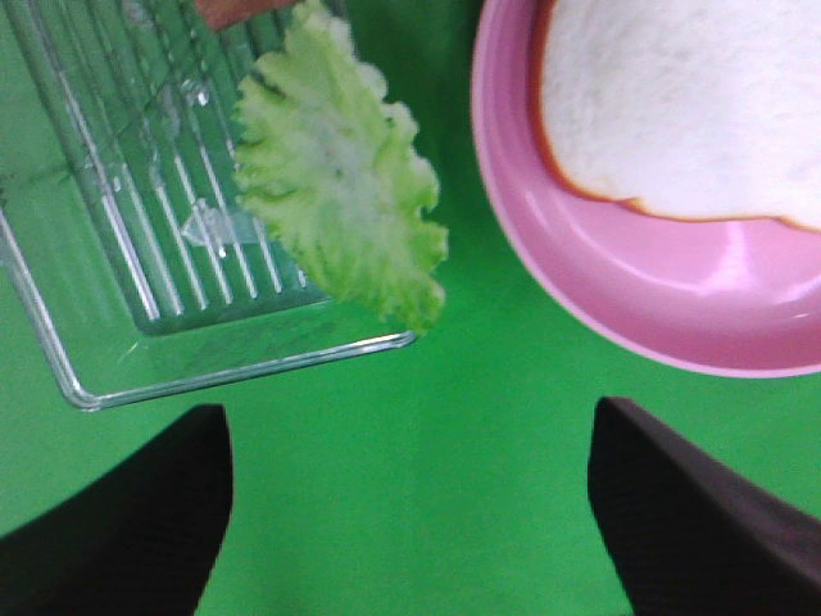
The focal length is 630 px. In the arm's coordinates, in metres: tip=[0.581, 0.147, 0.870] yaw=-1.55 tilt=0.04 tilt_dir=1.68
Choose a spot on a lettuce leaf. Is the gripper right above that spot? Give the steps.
Lettuce leaf: pixel (331, 173)
Going straight down, the gripper lands at: (413, 288)
Gap right in the image ≈ -0.031 m
Gap up in the image ≈ 0.026 m
Image right, in the arm's axes = (cos(yaw), sin(yaw)) = (cos(-1.55), sin(-1.55)) = (0.021, -1.000)
Image up, in the arm's axes = (-sin(yaw), cos(yaw)) = (1.000, 0.021)
Move = gap right · image right + gap up · image up = -0.031 · (0.021, -1.000) + 0.026 · (1.000, 0.021) = (0.025, 0.032) m
New position = tip + move = (0.581, 0.147) + (0.025, 0.032) = (0.606, 0.179) m
Length of the move = √(0.025² + 0.032²) = 0.041 m
Lined up (within 0.02 m)? 0.041 ≥ 0.02, so no
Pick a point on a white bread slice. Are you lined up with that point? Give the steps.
White bread slice: pixel (676, 109)
Going straight down, the gripper lands at: (413, 288)
Gap right in the image ≈ 0.088 m
Gap up in the image ≈ 0.051 m
Image right, in the arm's axes = (cos(yaw), sin(yaw)) = (cos(-1.55), sin(-1.55)) = (0.021, -1.000)
Image up, in the arm's axes = (-sin(yaw), cos(yaw)) = (1.000, 0.021)
Move = gap right · image right + gap up · image up = 0.088 · (0.021, -1.000) + 0.051 · (1.000, 0.021) = (0.053, -0.087) m
New position = tip + move = (0.581, 0.147) + (0.053, -0.087) = (0.634, 0.060) m
Length of the move = √(0.053² + (-0.087)²) = 0.102 m
Lined up (within 0.02 m)? 0.102 ≥ 0.02, so no
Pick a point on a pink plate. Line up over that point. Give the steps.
Pink plate: pixel (716, 298)
Going straight down, the gripper lands at: (413, 288)
Gap right in the image ≈ 0.120 m
Gap up in the image ≈ -0.022 m
Image right, in the arm's axes = (cos(yaw), sin(yaw)) = (cos(-1.55), sin(-1.55)) = (0.021, -1.000)
Image up, in the arm's axes = (-sin(yaw), cos(yaw)) = (1.000, 0.021)
Move = gap right · image right + gap up · image up = 0.120 · (0.021, -1.000) + (-0.022) · (1.000, 0.021) = (-0.019, -0.120) m
New position = tip + move = (0.581, 0.147) + (-0.019, -0.120) = (0.562, 0.027) m
Length of the move = √((-0.019)² + (-0.120)²) = 0.121 m
Lined up to begin with (within 0.02 m)? 0.121 ≥ 0.02, so no
